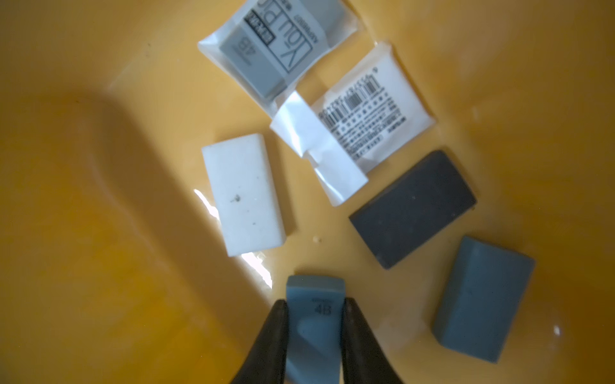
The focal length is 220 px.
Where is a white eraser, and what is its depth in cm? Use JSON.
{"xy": [244, 195], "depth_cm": 8.8}
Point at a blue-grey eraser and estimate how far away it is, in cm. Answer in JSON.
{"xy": [315, 289], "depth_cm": 8.7}
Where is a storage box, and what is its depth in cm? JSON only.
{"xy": [100, 233], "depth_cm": 8.3}
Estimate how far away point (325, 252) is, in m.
0.099
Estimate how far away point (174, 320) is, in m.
0.089
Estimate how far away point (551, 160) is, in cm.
7.4
